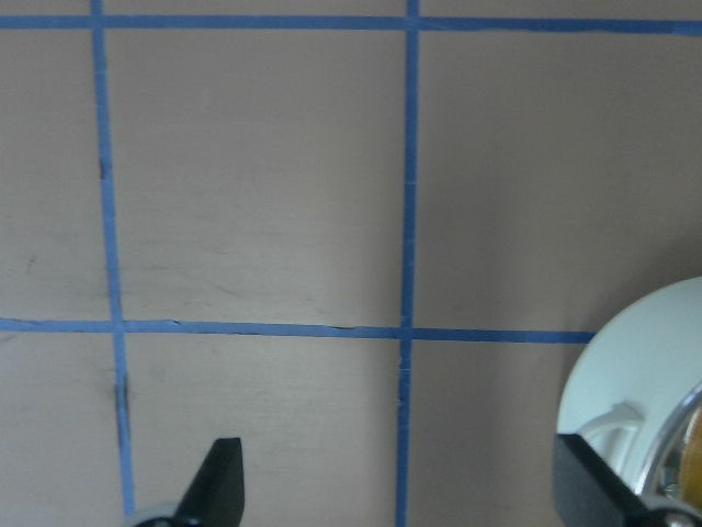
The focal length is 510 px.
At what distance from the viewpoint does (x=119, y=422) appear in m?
0.428

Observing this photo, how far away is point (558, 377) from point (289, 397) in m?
0.222

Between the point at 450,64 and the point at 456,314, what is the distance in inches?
7.61

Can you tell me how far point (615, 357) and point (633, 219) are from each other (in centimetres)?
10.9

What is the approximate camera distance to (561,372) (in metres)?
0.414

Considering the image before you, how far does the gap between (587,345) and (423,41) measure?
0.271 m

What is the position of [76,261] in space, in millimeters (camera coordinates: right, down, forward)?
(-225, -1, 408)

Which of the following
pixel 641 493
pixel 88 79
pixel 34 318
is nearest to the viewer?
pixel 641 493

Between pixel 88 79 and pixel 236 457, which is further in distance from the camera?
pixel 88 79

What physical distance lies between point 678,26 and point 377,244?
27.6 centimetres

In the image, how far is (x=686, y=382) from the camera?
36.5cm

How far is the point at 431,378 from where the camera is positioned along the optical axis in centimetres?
41.8

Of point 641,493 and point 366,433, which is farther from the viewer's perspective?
point 366,433

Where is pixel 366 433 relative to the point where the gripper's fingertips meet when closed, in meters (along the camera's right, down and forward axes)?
(-0.003, 0.085, 0.266)

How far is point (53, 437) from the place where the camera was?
431mm

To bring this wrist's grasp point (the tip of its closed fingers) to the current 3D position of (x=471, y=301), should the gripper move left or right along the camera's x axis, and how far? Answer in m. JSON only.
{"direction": "right", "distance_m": 0.081}

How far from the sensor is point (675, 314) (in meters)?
0.365

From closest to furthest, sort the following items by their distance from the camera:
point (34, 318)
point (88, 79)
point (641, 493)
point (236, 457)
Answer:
point (236, 457) → point (641, 493) → point (88, 79) → point (34, 318)

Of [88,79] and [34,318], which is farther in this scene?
[34,318]

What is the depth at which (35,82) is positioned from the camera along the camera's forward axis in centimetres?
38.7

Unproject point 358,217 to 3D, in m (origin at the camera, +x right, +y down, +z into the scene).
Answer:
(0.002, -0.035, 0.399)

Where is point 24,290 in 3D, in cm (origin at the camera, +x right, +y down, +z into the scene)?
(-27.0, 2.3, 41.2)

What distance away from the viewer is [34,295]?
0.412m

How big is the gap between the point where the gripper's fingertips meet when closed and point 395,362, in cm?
25.8

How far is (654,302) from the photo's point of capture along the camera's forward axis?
0.366 meters

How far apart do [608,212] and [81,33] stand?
16.73 inches

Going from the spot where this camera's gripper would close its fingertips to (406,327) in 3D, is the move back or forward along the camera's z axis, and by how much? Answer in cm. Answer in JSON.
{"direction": "forward", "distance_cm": 25.2}
